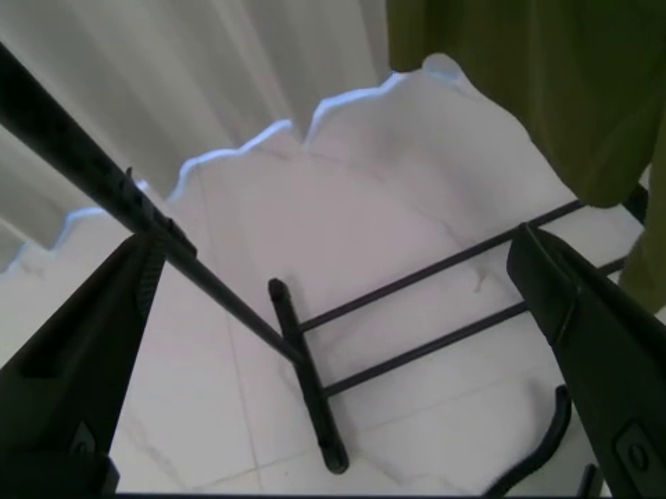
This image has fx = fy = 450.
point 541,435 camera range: 75cm.
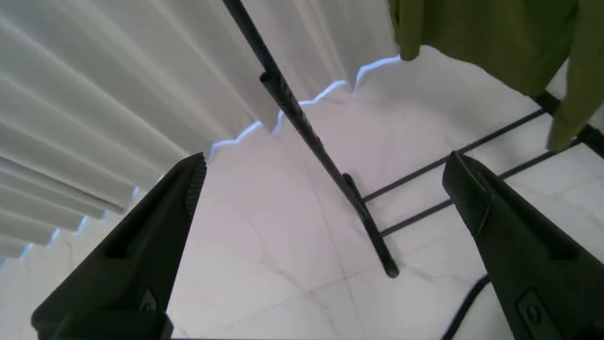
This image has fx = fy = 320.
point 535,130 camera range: 102cm.
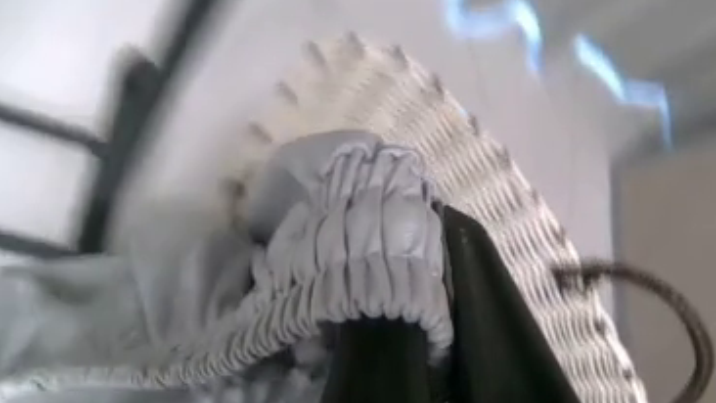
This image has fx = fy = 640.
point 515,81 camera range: 118cm.
